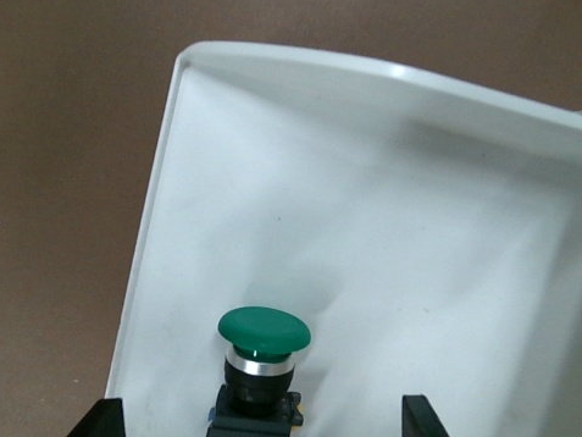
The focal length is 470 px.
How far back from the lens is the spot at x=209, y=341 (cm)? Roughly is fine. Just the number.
21
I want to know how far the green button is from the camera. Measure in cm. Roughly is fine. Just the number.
19
